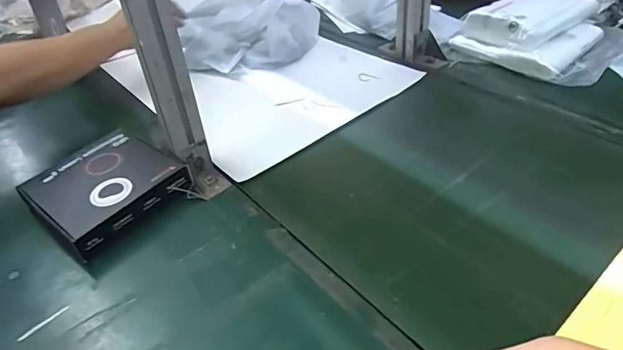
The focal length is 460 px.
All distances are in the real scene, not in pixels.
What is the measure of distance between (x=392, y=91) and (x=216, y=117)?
28.7 cm

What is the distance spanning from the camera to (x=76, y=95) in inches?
29.34

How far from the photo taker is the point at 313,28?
0.934 meters

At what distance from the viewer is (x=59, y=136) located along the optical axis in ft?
2.549

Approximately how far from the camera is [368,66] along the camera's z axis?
82.2 centimetres

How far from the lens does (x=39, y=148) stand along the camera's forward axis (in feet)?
2.569

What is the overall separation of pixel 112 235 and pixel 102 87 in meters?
0.368

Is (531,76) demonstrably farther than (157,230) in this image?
Yes

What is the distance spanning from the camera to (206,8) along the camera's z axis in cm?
105.1

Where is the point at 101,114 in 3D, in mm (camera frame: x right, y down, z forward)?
(-357, -103, 772)

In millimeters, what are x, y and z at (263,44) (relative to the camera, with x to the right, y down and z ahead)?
(-90, -246, 852)

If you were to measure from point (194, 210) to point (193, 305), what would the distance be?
0.138 metres

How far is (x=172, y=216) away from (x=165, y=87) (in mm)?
154

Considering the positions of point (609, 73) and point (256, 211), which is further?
point (609, 73)

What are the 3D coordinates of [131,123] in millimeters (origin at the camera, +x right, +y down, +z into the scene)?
(-293, -85, 741)

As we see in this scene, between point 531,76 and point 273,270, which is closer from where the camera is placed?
point 273,270

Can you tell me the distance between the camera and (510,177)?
559mm

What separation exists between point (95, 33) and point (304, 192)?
19.20 inches

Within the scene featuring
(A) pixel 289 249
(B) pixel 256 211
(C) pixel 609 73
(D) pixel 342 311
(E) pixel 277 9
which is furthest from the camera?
(E) pixel 277 9

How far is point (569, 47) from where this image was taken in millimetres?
748

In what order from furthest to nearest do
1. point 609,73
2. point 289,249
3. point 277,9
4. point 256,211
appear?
point 277,9 → point 609,73 → point 256,211 → point 289,249

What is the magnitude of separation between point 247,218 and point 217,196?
0.197 feet

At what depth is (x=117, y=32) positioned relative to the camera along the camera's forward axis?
77.1 cm
